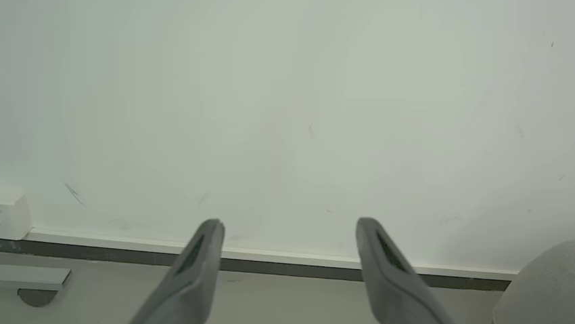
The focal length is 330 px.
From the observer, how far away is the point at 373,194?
736 millimetres

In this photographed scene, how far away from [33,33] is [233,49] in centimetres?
34.0

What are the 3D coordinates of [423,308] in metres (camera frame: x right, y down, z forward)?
(0.031, 0.033, 0.071)

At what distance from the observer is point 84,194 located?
690mm

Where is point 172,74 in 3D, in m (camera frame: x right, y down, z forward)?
(-0.205, -0.156, 0.607)

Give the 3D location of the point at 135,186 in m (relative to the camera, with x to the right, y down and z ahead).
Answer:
(-0.321, 0.052, 0.690)

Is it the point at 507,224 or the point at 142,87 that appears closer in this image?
the point at 142,87

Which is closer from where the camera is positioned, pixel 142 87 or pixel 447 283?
pixel 142 87

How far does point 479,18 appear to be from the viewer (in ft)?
1.98

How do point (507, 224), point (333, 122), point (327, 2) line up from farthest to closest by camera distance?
1. point (507, 224)
2. point (333, 122)
3. point (327, 2)

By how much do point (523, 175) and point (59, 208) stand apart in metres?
1.03

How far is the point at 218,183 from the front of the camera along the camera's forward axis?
2.293ft

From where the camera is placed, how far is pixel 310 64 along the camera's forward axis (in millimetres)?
616

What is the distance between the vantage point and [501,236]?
0.81 meters

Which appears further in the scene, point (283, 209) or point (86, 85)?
point (283, 209)

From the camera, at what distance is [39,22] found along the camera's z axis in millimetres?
560

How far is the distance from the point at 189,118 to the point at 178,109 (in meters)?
0.03

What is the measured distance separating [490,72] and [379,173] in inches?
10.88

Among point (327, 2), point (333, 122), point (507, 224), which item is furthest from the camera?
point (507, 224)

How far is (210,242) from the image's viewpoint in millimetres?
93

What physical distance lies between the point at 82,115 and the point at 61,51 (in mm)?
112

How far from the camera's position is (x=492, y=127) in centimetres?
68.8

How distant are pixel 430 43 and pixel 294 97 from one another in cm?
25.9
